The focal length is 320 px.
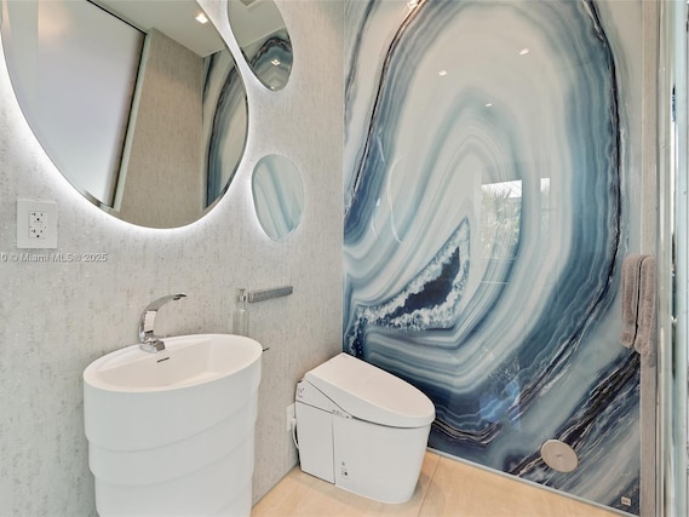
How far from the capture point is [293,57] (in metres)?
1.64

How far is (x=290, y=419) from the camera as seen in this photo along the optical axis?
165cm

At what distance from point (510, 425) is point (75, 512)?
1794mm

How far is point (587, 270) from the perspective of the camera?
1.53 m

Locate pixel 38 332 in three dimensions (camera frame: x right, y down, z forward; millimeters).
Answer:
(-759, 183, 786)

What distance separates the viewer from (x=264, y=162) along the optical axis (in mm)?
1460

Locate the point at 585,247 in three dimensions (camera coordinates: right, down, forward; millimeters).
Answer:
(1123, -50, 1532)

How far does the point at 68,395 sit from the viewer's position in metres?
0.84

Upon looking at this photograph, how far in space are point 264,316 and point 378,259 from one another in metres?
0.84

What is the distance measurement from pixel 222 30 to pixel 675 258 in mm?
1529

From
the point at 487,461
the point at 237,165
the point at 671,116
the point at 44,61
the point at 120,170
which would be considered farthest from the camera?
the point at 487,461

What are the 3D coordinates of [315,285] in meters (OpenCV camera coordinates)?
(-0.17, 0.15, 1.84)

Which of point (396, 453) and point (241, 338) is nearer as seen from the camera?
point (241, 338)

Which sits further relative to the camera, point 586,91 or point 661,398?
point 586,91

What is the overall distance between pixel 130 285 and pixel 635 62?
2201 millimetres

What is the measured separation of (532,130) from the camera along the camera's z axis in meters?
1.63

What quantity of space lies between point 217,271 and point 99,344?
0.44m

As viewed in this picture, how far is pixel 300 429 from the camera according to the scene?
165 centimetres

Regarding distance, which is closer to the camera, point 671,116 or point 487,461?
point 671,116

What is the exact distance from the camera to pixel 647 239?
142 cm

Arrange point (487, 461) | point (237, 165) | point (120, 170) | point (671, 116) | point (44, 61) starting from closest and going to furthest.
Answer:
point (671, 116) < point (44, 61) < point (120, 170) < point (237, 165) < point (487, 461)

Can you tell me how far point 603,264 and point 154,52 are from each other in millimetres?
2012

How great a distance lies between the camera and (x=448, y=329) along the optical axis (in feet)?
6.01
